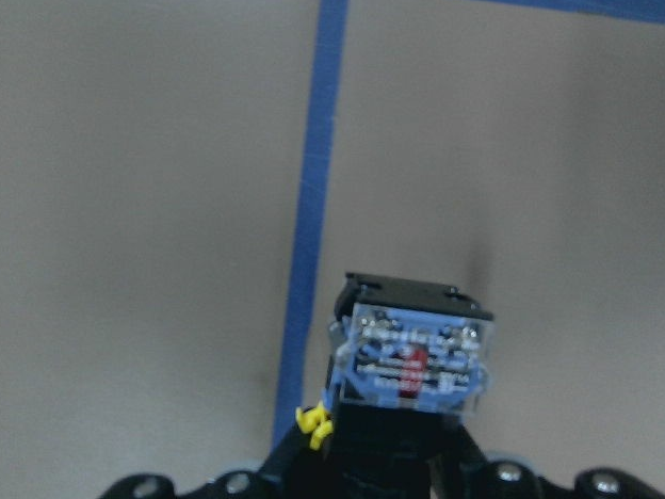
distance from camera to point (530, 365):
7.1 inches.
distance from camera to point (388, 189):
6.9 inches.
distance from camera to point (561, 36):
6.7 inches.
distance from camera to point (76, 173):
7.0 inches.
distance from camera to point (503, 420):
7.1 inches.
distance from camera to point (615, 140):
6.8 inches.
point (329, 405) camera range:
5.2 inches.
